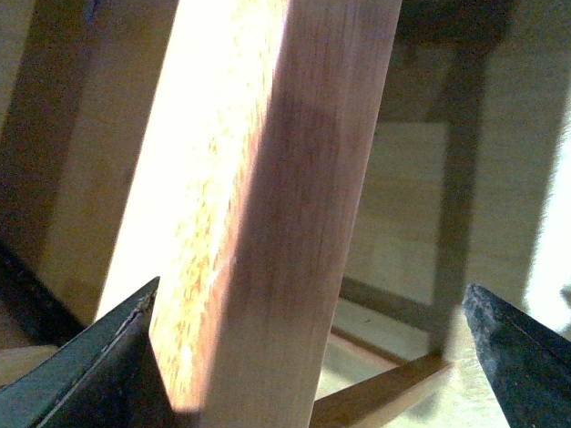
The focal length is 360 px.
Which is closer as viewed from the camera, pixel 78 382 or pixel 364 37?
pixel 78 382

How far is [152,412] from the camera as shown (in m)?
0.073

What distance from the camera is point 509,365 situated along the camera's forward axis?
0.274 ft

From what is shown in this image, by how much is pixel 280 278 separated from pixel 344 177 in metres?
0.030

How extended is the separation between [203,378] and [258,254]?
25 millimetres

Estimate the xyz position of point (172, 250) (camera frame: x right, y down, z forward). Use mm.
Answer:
(-25, 8, 79)

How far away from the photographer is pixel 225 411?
7.2 centimetres

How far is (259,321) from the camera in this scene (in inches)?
2.95

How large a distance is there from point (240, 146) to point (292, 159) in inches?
0.50

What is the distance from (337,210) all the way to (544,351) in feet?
0.172

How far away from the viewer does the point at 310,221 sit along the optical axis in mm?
82

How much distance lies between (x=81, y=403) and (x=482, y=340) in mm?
93

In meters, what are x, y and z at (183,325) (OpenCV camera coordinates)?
(-0.020, 0.022, 0.071)

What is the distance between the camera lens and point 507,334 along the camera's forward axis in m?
0.084

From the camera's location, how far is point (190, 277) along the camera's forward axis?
73 mm

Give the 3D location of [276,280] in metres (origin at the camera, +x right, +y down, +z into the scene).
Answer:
(-0.002, 0.014, 0.077)

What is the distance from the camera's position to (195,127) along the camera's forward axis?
0.264ft

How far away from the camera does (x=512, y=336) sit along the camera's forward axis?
82 millimetres

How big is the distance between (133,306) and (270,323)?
3.2 cm

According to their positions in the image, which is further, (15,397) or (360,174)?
(360,174)

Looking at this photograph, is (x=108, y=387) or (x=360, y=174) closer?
(x=108, y=387)
